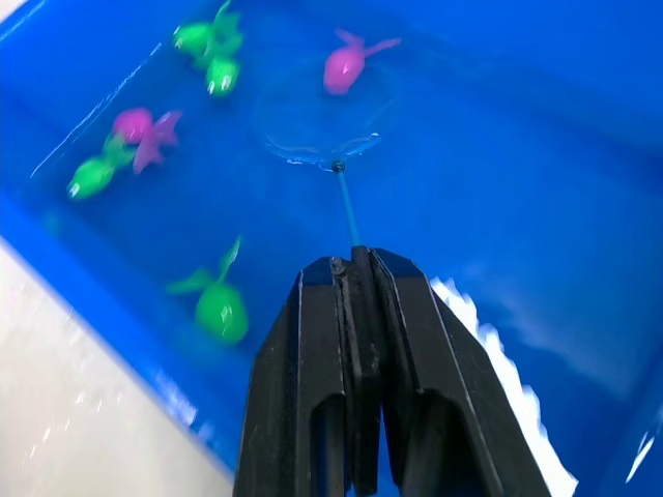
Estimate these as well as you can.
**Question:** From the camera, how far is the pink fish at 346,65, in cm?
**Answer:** ~18 cm

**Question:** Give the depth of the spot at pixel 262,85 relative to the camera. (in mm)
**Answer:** ~198 mm

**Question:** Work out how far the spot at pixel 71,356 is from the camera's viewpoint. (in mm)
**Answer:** ~193 mm

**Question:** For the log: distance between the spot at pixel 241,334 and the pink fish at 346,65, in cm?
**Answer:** ~13 cm

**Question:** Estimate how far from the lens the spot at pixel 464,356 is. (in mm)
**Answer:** ~61 mm

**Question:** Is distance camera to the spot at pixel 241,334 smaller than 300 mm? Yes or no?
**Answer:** yes

